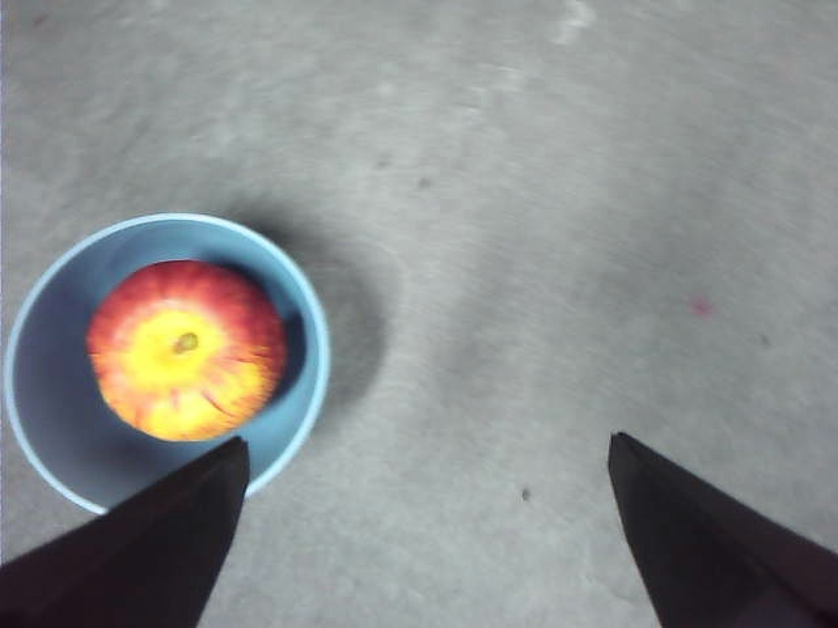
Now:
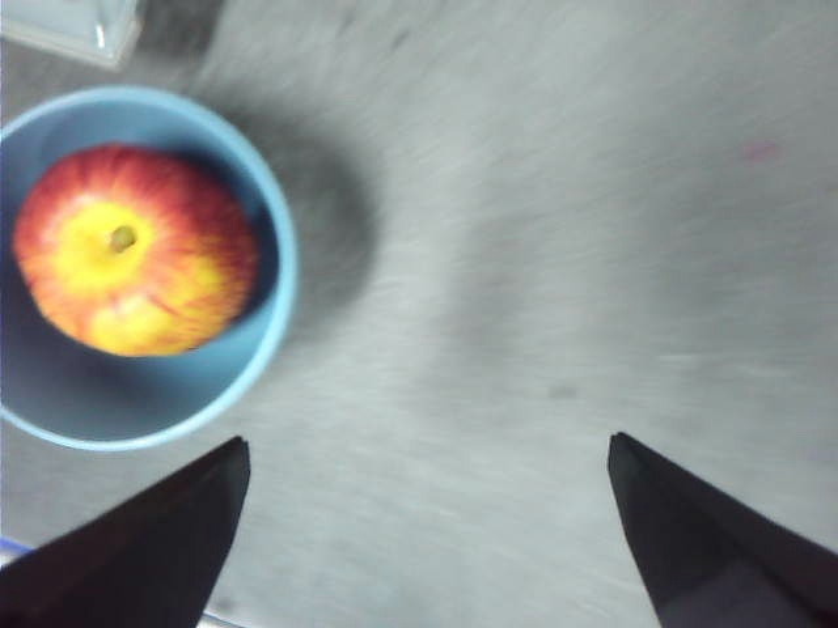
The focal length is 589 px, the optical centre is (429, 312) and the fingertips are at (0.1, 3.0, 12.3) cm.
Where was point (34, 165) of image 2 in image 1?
[110, 273]
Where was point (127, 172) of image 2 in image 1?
[201, 288]
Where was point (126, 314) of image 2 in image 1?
[180, 407]
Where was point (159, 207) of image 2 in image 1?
[223, 320]
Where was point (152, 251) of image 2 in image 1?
[211, 357]
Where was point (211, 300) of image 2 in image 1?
[250, 399]
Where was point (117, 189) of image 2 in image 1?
[190, 302]
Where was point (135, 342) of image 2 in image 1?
[181, 430]
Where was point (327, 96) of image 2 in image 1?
[359, 222]
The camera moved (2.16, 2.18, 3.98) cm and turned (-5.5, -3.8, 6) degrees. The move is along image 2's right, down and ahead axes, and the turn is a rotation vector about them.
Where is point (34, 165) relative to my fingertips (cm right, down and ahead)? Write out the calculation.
Match in image 1: (110, 273)
Lens distortion: small
Corrected for the turn = (110, 273) rotated by (5.5, 3.8, -6) degrees = (151, 249)
Shift in x = 151 - 34 = 117 px
Pixels from centre = 151 - 429 = -278 px
Depth = (focal length * move right - pixels from centre * move ahead) / shift = (589 * 2.16 - (-278) * 3.98) / 117 = (1272.24 - (-1106.44)) / 117 = 2378.68 / 117 = 20.3 cm
Right of the camera = (x - centre x) * depth / focal length = (34 - 429) * 20.3 / 589 = -13.6 cm
Down from the camera = (y - centre y) * depth / focal length = (165 - 312) * 20.3 / 589 = -5.1 cm
From the fingertips = (right, down, depth) - fingertips = (-13.6, -5.1, 20.3) - (0.1, 3.0, 12.3) = (-13.7, -8.1, 8.0) cm
Would closing now pinch that exact spot? no
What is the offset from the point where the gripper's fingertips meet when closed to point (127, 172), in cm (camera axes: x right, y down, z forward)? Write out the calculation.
Match in image 1: (201, 288)
Lens distortion: small
Corrected for the turn = (201, 288) rotated by (5.5, 3.8, -6) degrees = (239, 254)
Shift in x = 239 - 127 = 112 px
Pixels from centre = 239 - 429 = -190 px
Depth = (focal length * move right - pixels from centre * move ahead) / shift = (589 * 2.16 - (-190) * 3.98) / 112 = (1272.24 - (-756.2)) / 112 = 2028.44 / 112 = 18.1 cm
Right of the camera = (x - centre x) * depth / focal length = (127 - 429) * 18.1 / 589 = -9.3 cm
Down from the camera = (y - centre y) * depth / focal length = (172 - 312) * 18.1 / 589 = -4.3 cm
From the fingertips = (right, down, depth) - fingertips = (-9.3, -4.3, 18.1) - (0.1, 3.0, 12.3) = (-9.4, -7.3, 5.8) cm
Would closing now pinch that exact spot? no
